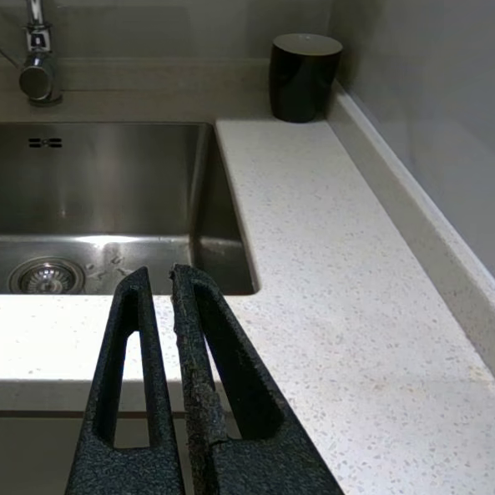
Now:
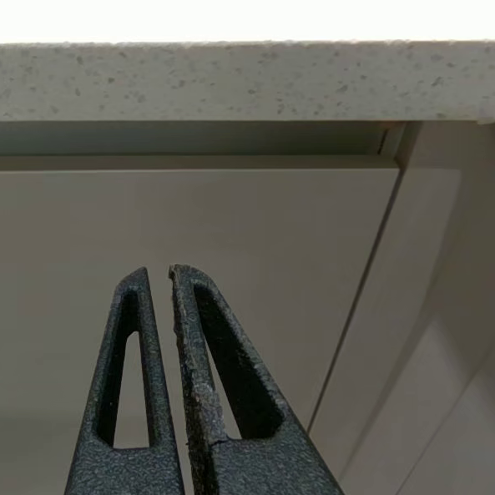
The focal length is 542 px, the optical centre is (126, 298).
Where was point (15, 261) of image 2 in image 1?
out of view
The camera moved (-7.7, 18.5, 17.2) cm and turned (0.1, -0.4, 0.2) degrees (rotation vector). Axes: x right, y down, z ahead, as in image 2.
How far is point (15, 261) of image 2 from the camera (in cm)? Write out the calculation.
In image 1: out of view, so can't triangulate
Estimated depth ≈ 36.1 cm
